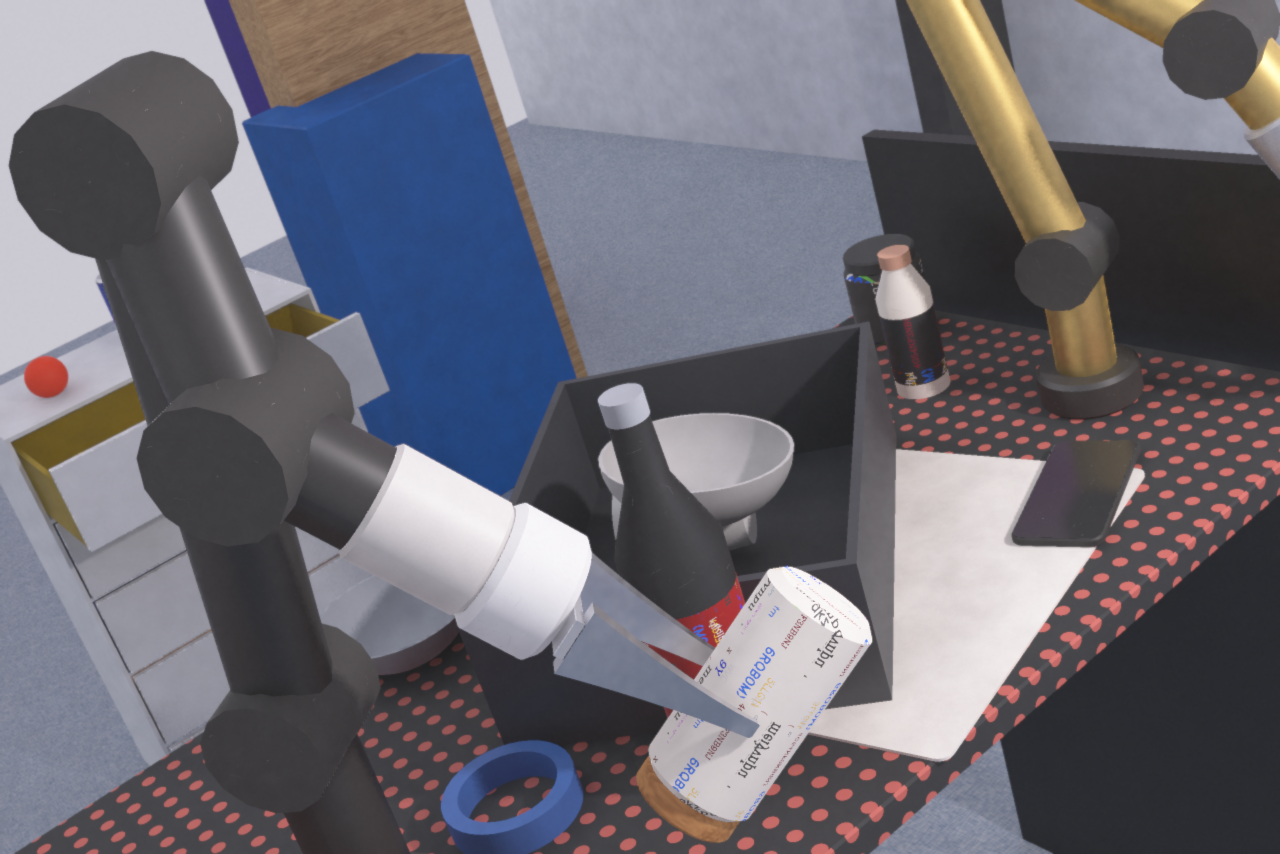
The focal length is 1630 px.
Judging from the image, how far is the bowl at (718, 461) from the point at (869, 713)? Tell me briefly.
The estimated distance from the point at (869, 713) to the bowl at (718, 461) is 1.0 ft.

Give me the range from the camera to the phone at (1077, 494). Tell me briefly.
Relative to the camera, the phone at (1077, 494) sits at a depth of 4.4 ft.

Depth to the jar at (767, 684), please. Tell me briefly.
Relative to the camera, the jar at (767, 684) sits at a depth of 2.9 ft.

What's the range from the camera to the bowl at (718, 461)? Tell me briefly.
The distance between the lens and the bowl at (718, 461) is 4.5 ft.

